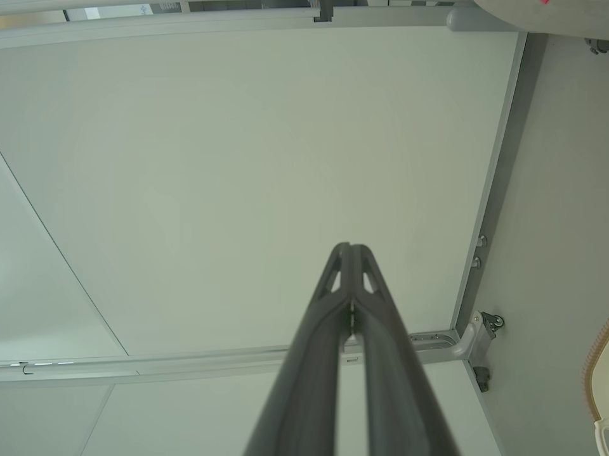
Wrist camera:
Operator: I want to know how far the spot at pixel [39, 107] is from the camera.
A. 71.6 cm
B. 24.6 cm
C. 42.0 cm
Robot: A
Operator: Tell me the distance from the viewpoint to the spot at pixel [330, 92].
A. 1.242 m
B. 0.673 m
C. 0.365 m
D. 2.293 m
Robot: B
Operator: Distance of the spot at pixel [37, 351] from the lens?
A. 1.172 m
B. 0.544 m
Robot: A
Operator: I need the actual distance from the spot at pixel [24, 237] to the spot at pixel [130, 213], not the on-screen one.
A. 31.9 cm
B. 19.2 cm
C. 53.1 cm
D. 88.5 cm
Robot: A
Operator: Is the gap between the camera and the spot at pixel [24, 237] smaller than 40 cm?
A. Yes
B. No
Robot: B
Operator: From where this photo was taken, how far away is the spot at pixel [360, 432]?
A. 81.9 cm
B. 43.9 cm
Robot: A
